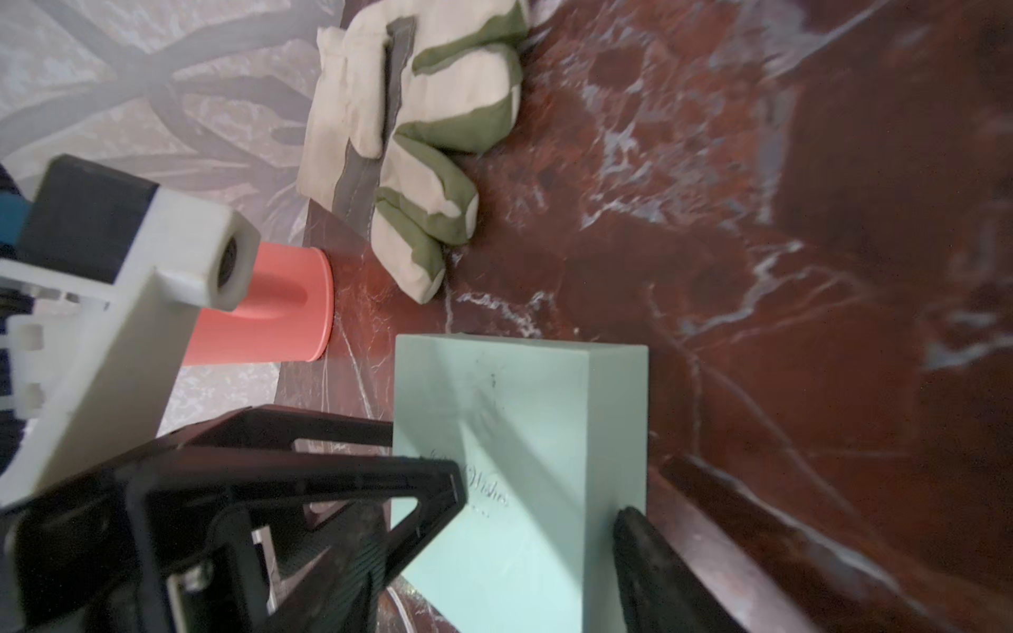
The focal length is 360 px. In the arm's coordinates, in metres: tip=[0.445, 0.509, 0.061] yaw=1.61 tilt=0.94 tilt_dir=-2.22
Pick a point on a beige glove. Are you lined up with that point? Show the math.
Beige glove: at (427, 109)
Going straight down, the gripper lands at: (517, 512)
Gap right in the image ≈ -0.077 m
Gap up in the image ≈ 0.154 m
Image right, in the arm's axes = (cos(yaw), sin(yaw)) = (cos(1.61), sin(1.61)) = (-0.039, 0.999)
Image up, in the arm's axes = (-sin(yaw), cos(yaw)) = (-0.999, -0.039)
Move = gap right · image right + gap up · image up = -0.077 · (-0.039, 0.999) + 0.154 · (-0.999, -0.039) = (-0.151, -0.083) m
New position = tip + move = (0.445, 0.509) + (-0.151, -0.083) = (0.294, 0.426) m
Distance to move = √((-0.151)² + (-0.083)²) = 0.172 m
Lined up (within 0.02 m)? 0.172 ≥ 0.02, so no
